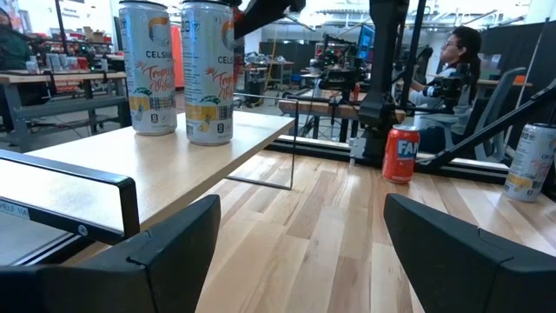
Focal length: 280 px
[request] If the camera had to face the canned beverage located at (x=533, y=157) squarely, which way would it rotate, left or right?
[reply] Right
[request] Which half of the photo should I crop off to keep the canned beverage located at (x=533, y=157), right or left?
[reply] Left
